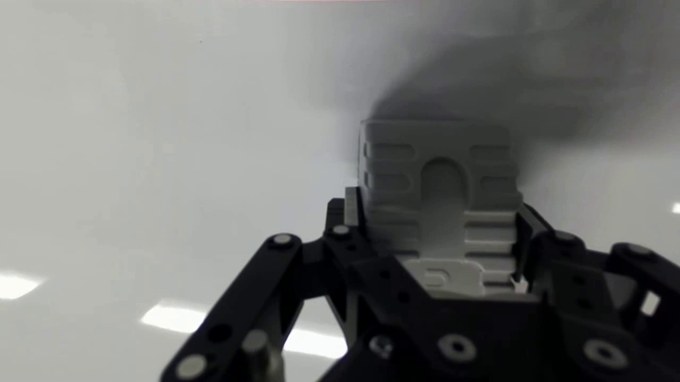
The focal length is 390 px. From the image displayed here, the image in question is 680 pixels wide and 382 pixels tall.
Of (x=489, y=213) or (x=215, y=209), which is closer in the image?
(x=489, y=213)

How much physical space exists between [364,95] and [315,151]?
1.49 inches

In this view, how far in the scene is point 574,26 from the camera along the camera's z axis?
16.4 centimetres

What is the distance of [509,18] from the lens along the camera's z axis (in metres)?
0.166

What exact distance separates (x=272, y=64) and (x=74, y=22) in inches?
3.80

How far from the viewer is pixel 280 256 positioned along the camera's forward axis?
0.125m

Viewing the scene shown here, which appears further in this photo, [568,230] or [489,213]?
[568,230]

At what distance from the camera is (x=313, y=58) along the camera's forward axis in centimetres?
18.2

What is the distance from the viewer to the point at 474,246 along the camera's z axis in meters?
0.152

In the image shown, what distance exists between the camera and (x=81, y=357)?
0.281 meters

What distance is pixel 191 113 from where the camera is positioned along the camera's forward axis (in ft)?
0.647

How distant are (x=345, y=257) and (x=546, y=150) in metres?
0.125

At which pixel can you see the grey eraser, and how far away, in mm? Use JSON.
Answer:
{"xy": [443, 193], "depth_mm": 155}

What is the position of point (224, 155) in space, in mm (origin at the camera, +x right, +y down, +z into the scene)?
(-61, -20, 205)

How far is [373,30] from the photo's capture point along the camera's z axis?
0.569 ft

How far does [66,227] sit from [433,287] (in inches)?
8.65

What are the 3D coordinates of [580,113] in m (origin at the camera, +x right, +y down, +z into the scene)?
(0.110, -0.037, 0.178)

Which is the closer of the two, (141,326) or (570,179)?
(570,179)
